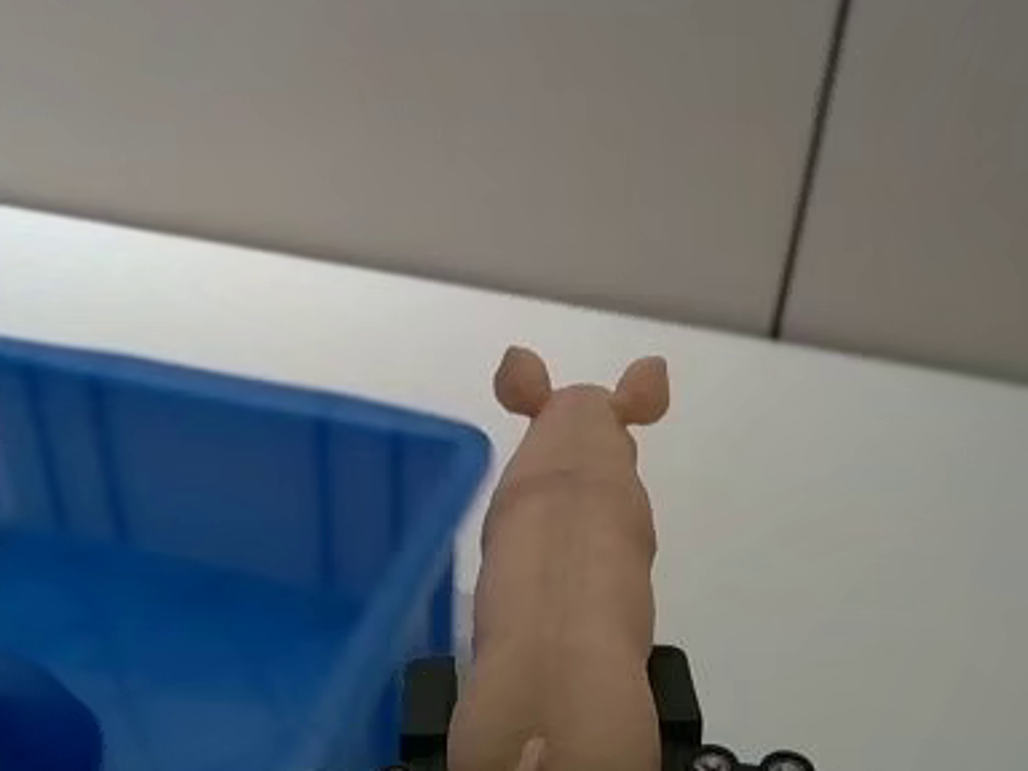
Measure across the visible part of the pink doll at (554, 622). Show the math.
Real size ≈ 2.8 cm
Endpoints: (474, 616), (652, 630)
Size in the image = √((652 - 474)² + (630 - 616)²) = 179 px
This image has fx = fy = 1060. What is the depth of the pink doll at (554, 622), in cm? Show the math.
Distance from the camera = focal length × real size / size in the image = 1060 × 2.8 / 179 = 16.6 cm
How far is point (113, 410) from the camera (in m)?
0.32
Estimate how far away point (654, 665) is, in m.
0.17
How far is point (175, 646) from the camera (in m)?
0.33
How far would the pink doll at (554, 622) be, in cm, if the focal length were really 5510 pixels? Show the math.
Distance from the camera = focal length × real size / size in the image = 5510 × 2.8 / 179 = 86.2 cm
